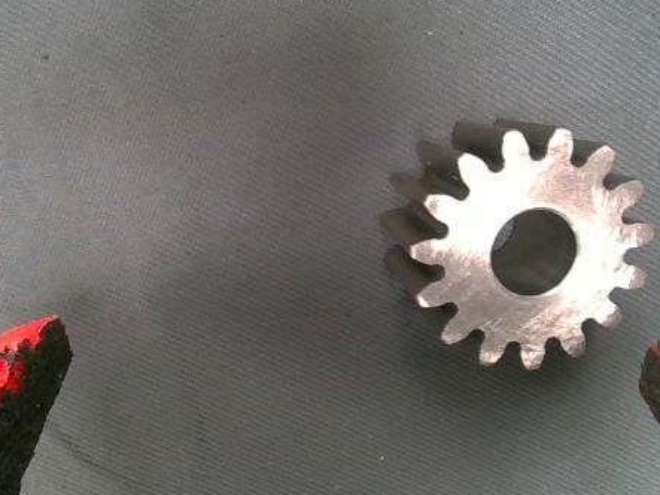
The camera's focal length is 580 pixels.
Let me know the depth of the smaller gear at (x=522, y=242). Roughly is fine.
Approximately 12 cm.
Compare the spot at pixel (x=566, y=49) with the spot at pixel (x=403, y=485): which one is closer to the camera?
The spot at pixel (x=566, y=49) is in front.
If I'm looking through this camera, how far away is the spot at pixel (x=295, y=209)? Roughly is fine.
The spot at pixel (x=295, y=209) sits about 12 cm away.
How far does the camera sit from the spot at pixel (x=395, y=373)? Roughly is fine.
Its depth is about 13 cm.
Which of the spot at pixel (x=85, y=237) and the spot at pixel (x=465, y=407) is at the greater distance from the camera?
The spot at pixel (x=465, y=407), by depth.
